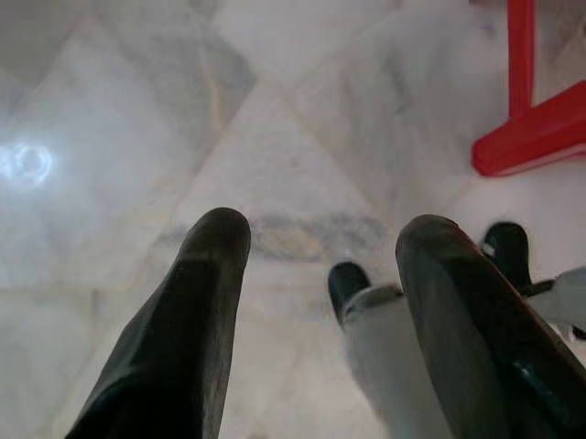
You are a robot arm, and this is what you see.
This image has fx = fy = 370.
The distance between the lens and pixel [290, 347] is 24.8 inches.
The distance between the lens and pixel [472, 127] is 24.2 inches.
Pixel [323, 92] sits 24.7 inches from the camera.
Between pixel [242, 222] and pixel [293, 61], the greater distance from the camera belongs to pixel [293, 61].
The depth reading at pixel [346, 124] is 24.6 inches.
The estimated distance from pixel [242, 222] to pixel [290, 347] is 22.3 inches.
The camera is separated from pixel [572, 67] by 24.3 inches.
